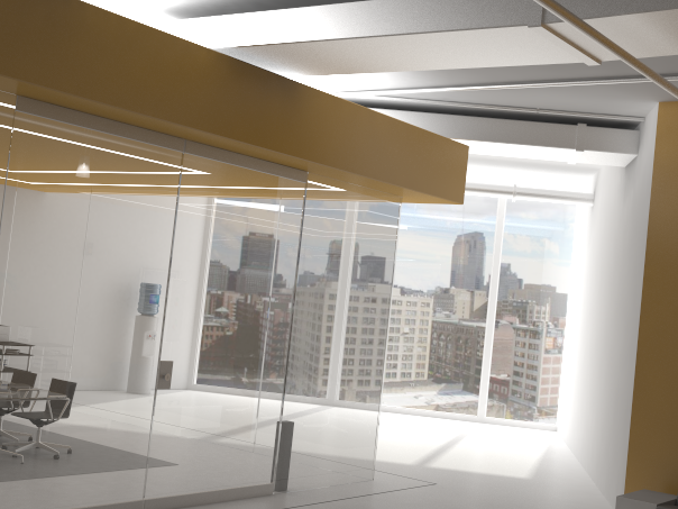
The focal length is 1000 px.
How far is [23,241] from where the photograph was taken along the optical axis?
764 centimetres

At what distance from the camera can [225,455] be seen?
950 centimetres

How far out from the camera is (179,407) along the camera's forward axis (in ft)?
29.5

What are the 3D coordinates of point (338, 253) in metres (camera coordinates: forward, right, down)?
(10.69, 0.00, -0.01)

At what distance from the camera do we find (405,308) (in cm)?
1896

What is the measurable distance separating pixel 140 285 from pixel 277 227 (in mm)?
1807

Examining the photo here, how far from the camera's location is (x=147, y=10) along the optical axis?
933 cm

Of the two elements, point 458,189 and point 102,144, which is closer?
point 102,144

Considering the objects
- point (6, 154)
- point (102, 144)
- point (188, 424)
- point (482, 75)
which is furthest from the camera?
point (482, 75)

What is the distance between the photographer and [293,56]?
28.0 ft

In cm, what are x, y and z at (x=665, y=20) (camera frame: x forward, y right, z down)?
(639, 212, -152)

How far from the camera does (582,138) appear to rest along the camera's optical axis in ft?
38.9

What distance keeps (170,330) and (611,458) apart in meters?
5.68

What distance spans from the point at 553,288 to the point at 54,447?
40.7 ft

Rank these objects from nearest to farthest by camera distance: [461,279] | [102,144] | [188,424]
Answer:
[102,144] → [188,424] → [461,279]

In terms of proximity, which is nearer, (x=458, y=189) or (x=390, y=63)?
(x=390, y=63)

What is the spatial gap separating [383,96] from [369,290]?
2433 mm

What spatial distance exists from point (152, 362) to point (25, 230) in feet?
5.63

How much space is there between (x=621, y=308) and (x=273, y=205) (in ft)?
15.4

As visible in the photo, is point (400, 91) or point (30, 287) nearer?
point (30, 287)

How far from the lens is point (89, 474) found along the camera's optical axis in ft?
27.1

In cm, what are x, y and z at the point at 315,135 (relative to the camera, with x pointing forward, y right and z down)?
(951, -22, -114)

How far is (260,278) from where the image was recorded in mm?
9757
